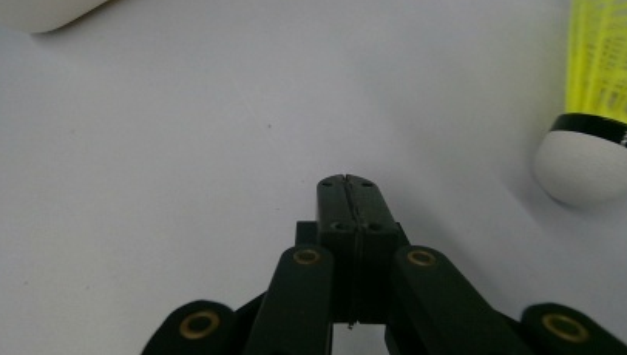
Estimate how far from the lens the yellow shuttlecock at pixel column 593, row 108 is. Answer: Somewhere near 3.9 inches.
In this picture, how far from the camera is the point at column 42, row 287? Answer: Looks like 5.6 inches.
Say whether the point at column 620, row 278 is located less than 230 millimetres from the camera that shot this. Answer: Yes
